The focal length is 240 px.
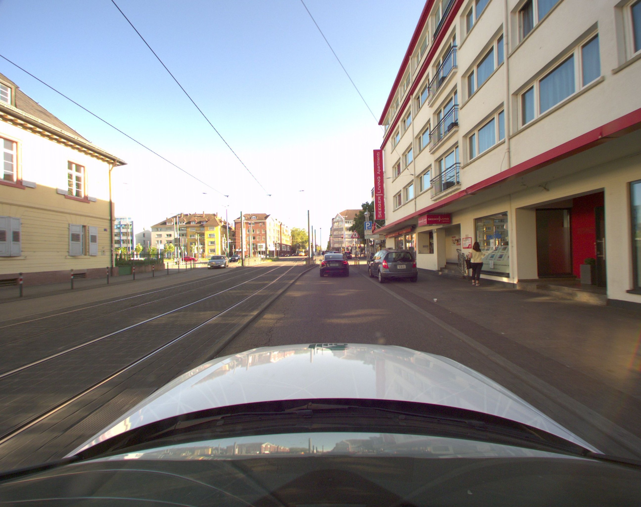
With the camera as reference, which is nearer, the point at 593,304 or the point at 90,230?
the point at 593,304

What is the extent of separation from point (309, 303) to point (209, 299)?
3.40 metres

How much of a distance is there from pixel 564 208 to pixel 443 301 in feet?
19.5

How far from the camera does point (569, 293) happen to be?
257 inches

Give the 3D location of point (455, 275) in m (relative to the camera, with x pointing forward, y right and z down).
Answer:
(12.21, 6.65, 1.17)

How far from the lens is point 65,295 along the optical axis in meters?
10.8

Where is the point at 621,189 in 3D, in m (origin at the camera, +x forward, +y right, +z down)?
(5.39, 6.66, -1.38)

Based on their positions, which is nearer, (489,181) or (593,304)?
(593,304)

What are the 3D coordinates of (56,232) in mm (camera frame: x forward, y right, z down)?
(14620, -16358, -1154)

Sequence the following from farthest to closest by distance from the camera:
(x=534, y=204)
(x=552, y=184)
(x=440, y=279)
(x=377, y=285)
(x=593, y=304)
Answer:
(x=440, y=279) → (x=377, y=285) → (x=534, y=204) → (x=552, y=184) → (x=593, y=304)

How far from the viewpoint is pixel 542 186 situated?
23.7ft

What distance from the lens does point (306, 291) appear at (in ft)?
31.7

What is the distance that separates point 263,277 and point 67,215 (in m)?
13.1

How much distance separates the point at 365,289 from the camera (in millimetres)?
9685

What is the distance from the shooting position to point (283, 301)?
761 cm

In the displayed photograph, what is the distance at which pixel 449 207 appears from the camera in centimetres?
1120

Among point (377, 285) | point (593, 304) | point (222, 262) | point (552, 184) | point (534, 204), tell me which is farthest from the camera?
point (222, 262)

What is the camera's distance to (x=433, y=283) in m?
10.5

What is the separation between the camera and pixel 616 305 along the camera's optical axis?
17.9 ft

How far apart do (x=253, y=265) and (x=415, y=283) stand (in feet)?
78.4

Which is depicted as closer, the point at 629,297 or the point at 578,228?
the point at 629,297

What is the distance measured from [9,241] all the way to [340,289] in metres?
17.2

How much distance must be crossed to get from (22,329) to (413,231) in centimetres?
1875
